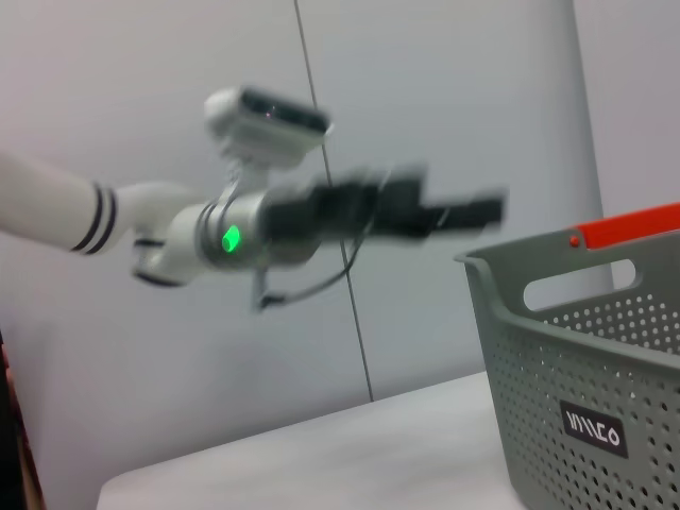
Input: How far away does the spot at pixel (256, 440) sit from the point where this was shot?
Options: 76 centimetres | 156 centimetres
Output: 76 centimetres
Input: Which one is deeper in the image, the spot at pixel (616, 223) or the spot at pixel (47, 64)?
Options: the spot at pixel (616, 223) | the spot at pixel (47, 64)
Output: the spot at pixel (47, 64)
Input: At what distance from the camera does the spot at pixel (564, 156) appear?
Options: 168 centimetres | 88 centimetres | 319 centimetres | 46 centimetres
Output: 88 centimetres
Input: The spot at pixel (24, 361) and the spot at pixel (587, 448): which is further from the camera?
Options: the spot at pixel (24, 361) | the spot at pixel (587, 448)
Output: the spot at pixel (24, 361)
